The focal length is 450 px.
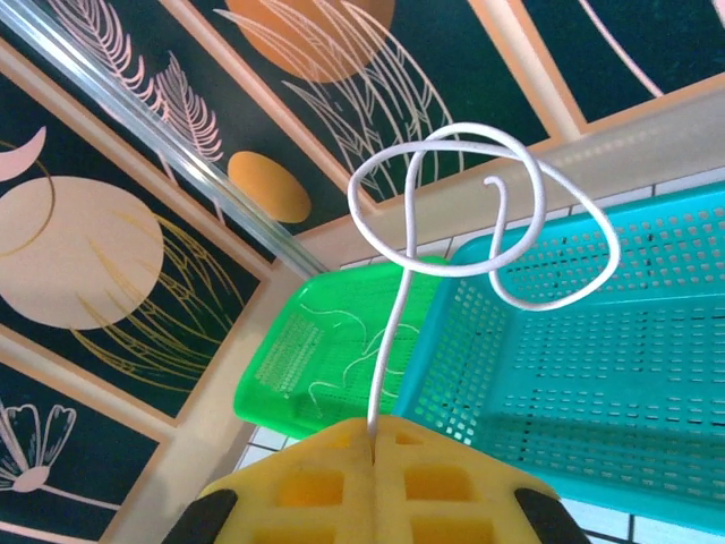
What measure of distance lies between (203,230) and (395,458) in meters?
0.859

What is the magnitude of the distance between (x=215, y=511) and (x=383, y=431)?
3.3cm

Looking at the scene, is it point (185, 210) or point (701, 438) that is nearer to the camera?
point (701, 438)

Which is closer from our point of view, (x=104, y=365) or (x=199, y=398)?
(x=104, y=365)

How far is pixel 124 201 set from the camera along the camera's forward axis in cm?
77.4

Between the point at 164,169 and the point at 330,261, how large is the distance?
0.373 m

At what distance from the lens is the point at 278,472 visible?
7.0 cm

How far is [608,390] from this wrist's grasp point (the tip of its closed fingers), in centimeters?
40.1

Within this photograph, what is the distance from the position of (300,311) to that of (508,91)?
47.9cm

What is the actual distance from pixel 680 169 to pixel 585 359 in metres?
0.254

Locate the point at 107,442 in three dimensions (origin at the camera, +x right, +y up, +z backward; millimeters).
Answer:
(-407, -264, -707)

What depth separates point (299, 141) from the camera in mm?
715

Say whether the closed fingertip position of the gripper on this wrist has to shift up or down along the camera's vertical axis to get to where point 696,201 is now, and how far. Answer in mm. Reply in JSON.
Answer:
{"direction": "up", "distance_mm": 96}

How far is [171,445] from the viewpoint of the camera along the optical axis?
30.28 inches

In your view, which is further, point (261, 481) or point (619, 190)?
point (619, 190)

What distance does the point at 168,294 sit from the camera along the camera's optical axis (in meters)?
0.804

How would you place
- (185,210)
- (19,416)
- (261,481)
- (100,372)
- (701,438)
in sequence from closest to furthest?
(261,481)
(701,438)
(19,416)
(100,372)
(185,210)

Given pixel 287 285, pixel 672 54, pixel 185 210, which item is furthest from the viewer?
pixel 287 285

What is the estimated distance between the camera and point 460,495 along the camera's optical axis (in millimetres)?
71

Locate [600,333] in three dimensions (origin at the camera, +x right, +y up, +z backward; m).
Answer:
(0.245, -0.059, -0.457)

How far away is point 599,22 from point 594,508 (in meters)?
0.439

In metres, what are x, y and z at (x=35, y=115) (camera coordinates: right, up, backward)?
(-0.518, 0.257, -0.703)

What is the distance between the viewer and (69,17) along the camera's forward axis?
0.689 metres

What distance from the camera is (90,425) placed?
694 mm

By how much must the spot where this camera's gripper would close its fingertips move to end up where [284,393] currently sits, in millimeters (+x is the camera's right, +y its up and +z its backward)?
(-132, -163, -660)

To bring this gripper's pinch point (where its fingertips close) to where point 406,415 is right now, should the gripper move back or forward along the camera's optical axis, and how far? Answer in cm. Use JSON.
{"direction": "forward", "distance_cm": 33.8}

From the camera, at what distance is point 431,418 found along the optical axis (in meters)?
0.448
